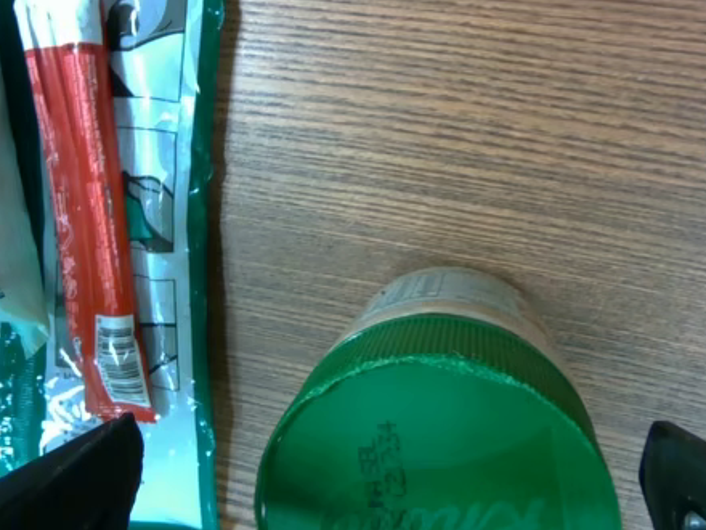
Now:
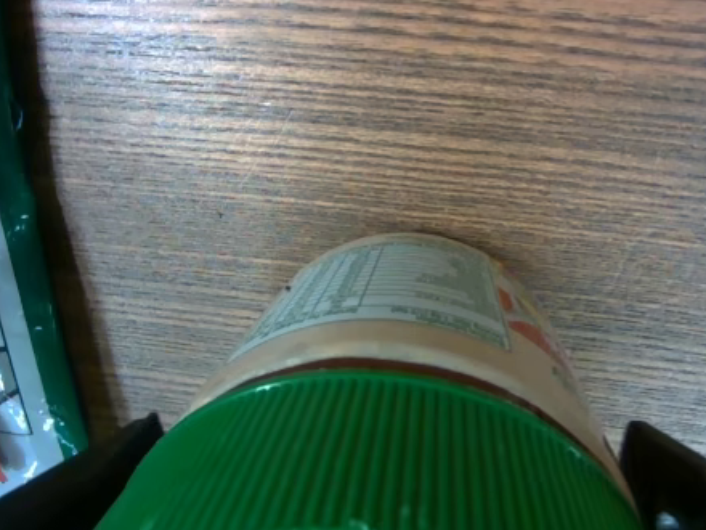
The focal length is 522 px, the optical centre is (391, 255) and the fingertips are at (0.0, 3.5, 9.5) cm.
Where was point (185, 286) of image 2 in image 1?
[297, 295]
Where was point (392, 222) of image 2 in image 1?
[446, 260]
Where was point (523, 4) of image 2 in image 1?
[542, 127]
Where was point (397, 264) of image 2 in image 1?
[455, 280]
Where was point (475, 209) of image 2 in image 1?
[504, 256]
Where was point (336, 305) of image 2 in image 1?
[423, 294]
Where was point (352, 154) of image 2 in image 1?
[423, 213]
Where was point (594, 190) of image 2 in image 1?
[584, 248]
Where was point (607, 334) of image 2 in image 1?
[592, 351]
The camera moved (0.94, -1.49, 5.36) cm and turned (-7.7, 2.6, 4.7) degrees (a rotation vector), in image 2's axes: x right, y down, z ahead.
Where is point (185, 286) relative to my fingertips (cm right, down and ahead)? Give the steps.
Same point in image 1: (297, 295)
Lens distortion: small
Without the rotation = (297, 295) rotated by (7.7, -2.6, -4.7) degrees = (273, 233)
Disparity in x = 273 - 185 = 88 px
Pixels from centre = 273 - 391 = -118 px
Depth = (focal length * move right - pixels from centre * move ahead) / disparity = (522 * 0.94 - (-118) * 5.36) / 88 = (490.68 - (-632.48)) / 88 = 1123.16 / 88 = 12.8 cm
Right of the camera = (x - centre x) * depth / focal length = (185 - 391) * 12.8 / 522 = -5.1 cm
Down from the camera = (y - centre y) * depth / focal length = (286 - 255) * 12.8 / 522 = 0.8 cm
From the fingertips = (right, down, depth) - fingertips = (-5.1, 0.8, 12.8) - (0.0, 3.5, 9.5) = (-5.1, -2.7, 3.3) cm
Is that point where the fingertips would close? no
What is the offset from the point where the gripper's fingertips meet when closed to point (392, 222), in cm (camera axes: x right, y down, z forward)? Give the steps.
Same point in image 1: (446, 260)
Lens distortion: small
Without the rotation = (446, 260) rotated by (7.7, -2.6, -4.7) degrees = (420, 186)
Disparity in y = 186 - 222 = -36 px
Pixels from centre = 186 - 255 = -69 px
Depth = (focal length * move down - pixels from centre * move ahead) / disparity = (522 * (-1.49) - (-69) * 5.36) / (-36) = (-777.78 - (-369.84)) / (-36) = -407.94 / (-36) = 11.3 cm
Right of the camera = (x - centre x) * depth / focal length = (392 - 391) * 11.3 / 522 = 0.0 cm
Down from the camera = (y - centre y) * depth / focal length = (222 - 255) * 11.3 / 522 = -0.7 cm
From the fingertips = (right, down, depth) - fingertips = (0.0, -0.7, 11.3) - (0.0, 3.5, 9.5) = (0.0, -4.2, 1.8) cm
Is that point where the fingertips would close? no
